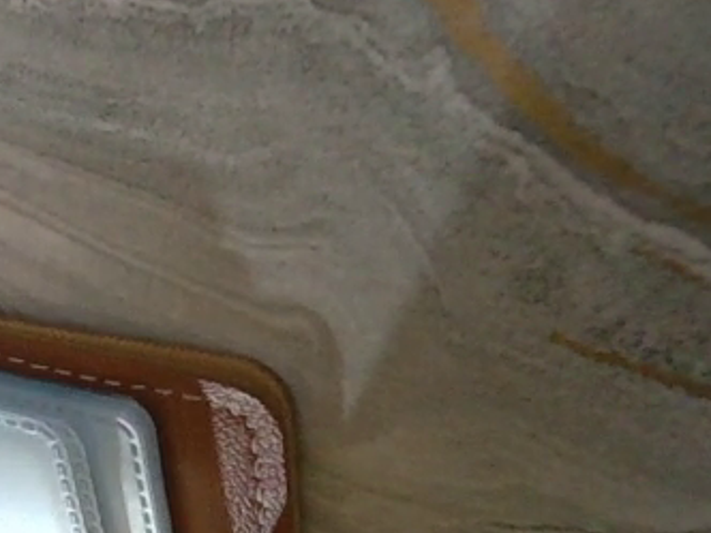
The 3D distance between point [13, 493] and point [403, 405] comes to 4.7 centimetres.
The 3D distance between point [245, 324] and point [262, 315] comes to 0.2 centimetres.
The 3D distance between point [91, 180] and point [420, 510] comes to 4.3 centimetres.
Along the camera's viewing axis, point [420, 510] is 7.7 centimetres out.
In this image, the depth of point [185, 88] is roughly 6.9 centimetres.
